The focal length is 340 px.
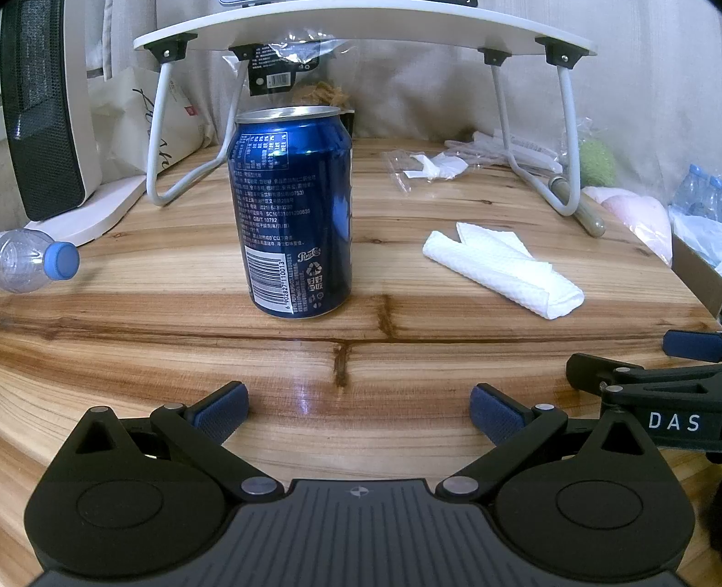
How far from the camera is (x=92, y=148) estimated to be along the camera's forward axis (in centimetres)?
32.2

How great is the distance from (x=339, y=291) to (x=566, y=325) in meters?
0.15

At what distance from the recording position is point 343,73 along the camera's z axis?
0.53m

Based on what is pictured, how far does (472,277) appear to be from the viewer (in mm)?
227

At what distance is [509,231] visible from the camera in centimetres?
27.6

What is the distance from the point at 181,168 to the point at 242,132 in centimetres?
45.2

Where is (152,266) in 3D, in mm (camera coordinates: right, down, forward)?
(-172, -24, 245)

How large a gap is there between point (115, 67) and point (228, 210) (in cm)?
55.7

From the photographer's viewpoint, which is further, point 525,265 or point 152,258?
point 152,258

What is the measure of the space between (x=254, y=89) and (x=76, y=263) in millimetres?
454

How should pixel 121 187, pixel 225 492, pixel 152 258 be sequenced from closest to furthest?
pixel 225 492
pixel 152 258
pixel 121 187

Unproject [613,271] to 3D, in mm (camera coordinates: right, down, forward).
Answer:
(234, -23, 254)

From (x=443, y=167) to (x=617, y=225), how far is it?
9.69 inches

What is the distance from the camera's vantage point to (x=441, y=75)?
1.711 ft

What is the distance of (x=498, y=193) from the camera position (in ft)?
1.28

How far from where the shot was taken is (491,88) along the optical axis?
505mm

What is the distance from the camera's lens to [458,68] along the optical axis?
502 millimetres

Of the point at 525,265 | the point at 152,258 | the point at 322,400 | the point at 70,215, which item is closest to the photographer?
the point at 322,400

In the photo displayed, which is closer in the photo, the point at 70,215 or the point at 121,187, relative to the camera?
the point at 70,215

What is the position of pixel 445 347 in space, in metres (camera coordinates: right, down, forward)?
(0.046, 0.029, 0.180)

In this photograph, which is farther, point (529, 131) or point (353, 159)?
point (529, 131)

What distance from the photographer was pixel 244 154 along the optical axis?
14.0cm
